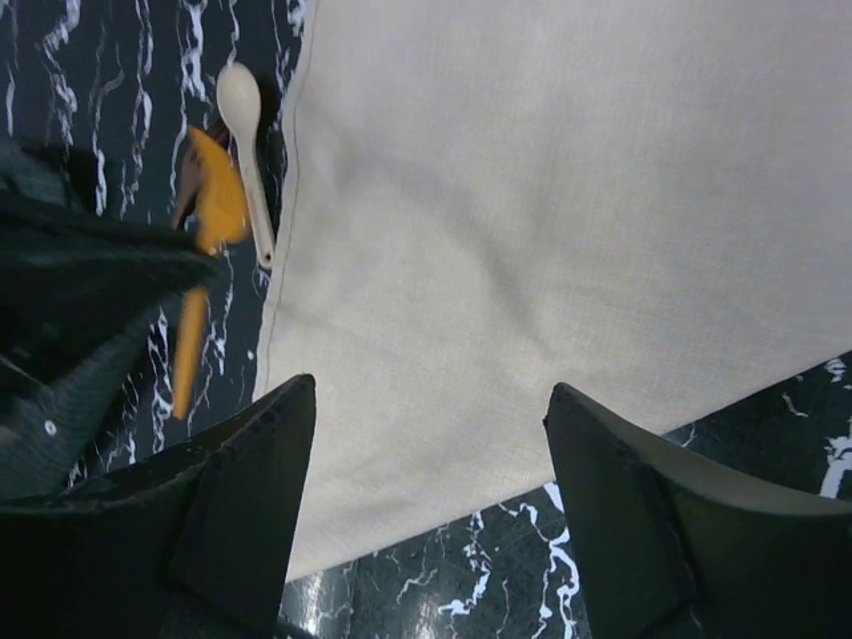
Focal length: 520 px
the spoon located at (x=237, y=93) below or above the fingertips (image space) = above
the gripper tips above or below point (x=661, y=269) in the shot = below
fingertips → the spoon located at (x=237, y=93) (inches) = 12.0
